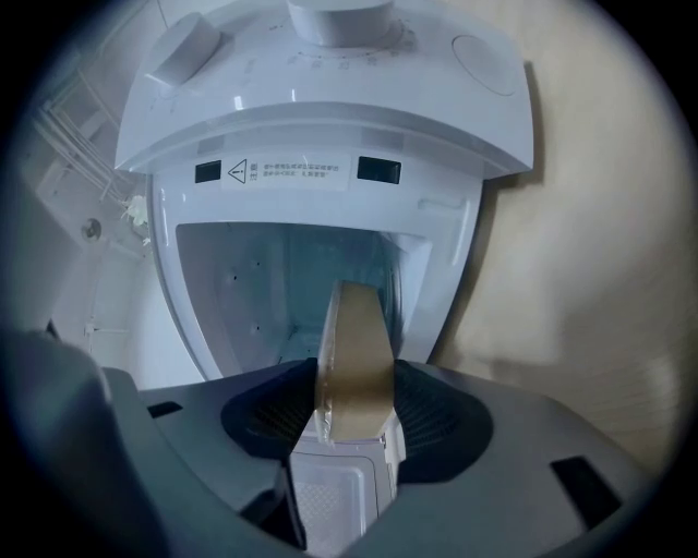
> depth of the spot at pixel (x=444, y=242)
~0.089 meters
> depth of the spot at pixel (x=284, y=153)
~0.069 meters
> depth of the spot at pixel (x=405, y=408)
~0.076 meters
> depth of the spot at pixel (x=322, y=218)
~0.088 meters
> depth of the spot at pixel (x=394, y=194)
~0.080 meters
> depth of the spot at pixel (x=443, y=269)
~0.096 meters
